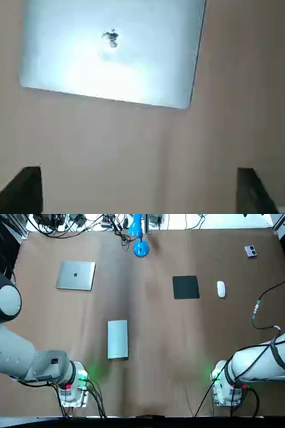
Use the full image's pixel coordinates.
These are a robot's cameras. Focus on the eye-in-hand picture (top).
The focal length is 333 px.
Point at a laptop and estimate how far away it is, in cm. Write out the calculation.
Location: (141, 61)
Edges: (24, 24), (198, 48)
Apparent span = sqrt((198 - 24)**2 + (48 - 24)**2) = 176 px
True span ~ 30.8 cm
Depth = focal length * true span / apparent span = 333 * 30.8 / 176 = 58.3 cm
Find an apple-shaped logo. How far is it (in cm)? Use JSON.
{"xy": [110, 38], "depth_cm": 58.0}
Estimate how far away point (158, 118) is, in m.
0.598
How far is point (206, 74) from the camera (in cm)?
58.6
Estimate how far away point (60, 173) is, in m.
0.615
